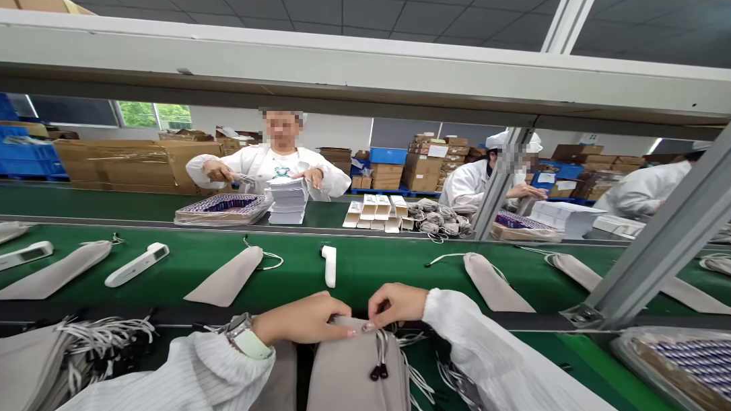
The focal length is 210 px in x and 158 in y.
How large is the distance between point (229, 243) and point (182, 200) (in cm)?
78.0

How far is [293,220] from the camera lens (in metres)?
0.711

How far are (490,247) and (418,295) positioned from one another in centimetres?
55.0

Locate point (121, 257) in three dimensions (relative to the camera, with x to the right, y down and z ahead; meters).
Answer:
(-0.632, 0.177, 0.500)

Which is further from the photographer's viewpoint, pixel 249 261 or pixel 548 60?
pixel 249 261

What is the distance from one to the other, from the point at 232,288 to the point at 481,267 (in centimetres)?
54.9

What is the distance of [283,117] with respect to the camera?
2.912 ft

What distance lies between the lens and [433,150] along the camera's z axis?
3.296m

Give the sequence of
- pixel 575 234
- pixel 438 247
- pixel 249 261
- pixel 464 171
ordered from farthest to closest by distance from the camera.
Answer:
pixel 464 171
pixel 575 234
pixel 438 247
pixel 249 261

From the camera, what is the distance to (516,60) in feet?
0.730

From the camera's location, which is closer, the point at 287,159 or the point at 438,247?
the point at 438,247

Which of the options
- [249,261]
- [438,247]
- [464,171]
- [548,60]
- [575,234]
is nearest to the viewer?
[548,60]

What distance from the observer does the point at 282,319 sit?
0.752 feet

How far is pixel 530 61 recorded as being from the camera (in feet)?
0.739

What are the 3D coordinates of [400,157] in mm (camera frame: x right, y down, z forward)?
(544, -1034, 3374)

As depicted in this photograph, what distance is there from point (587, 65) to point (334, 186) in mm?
748

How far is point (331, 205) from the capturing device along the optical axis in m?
1.064

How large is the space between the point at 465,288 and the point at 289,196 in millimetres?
574

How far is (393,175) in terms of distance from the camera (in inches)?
135.64

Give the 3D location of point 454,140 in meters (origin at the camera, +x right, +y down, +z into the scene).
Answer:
(1.362, -1.350, 3.295)

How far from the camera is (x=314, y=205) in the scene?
108.0 centimetres

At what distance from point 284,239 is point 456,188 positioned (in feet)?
2.875
